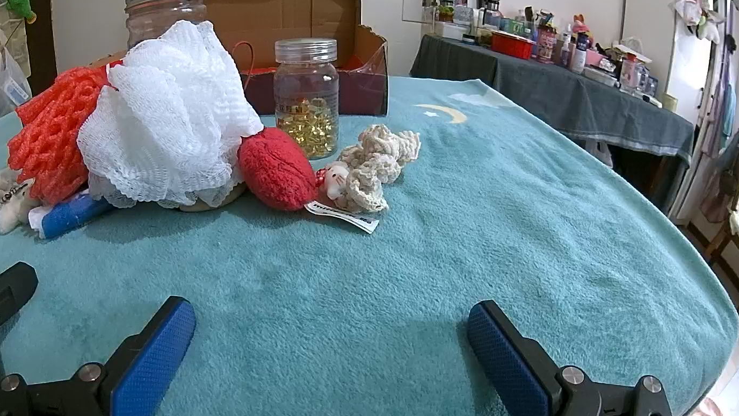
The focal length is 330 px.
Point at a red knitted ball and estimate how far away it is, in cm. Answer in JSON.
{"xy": [274, 165], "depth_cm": 14.7}
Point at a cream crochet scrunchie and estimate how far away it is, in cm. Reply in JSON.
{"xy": [375, 162], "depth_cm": 15.4}
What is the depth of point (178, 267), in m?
0.129
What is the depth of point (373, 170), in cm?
15.2
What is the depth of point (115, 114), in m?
0.116
